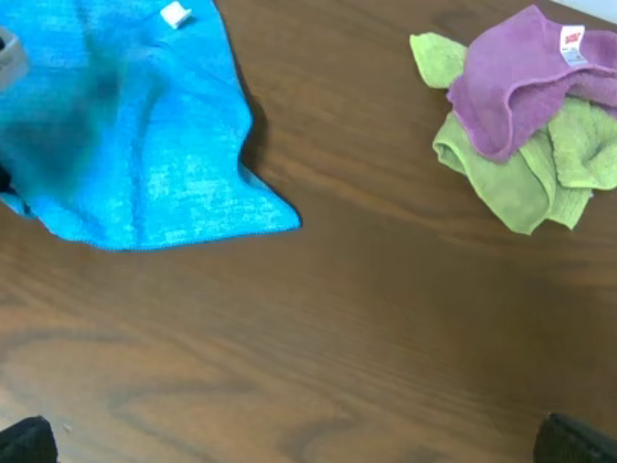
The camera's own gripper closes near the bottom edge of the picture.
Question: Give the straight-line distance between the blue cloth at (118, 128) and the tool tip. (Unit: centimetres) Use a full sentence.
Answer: Measured at the fingertips, my distance to the blue cloth at (118, 128) is 40.9 cm.

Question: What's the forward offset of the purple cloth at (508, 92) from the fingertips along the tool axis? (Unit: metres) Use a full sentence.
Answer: The approach-axis offset between the TCP and the purple cloth at (508, 92) is 0.364 m.

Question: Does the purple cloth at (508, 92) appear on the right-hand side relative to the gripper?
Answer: Yes

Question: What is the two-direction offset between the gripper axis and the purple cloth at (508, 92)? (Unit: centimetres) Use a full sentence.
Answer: The in-plane displacement from the gripper axis to the purple cloth at (508, 92) amounts to 18.0 cm right and 3.8 cm up.

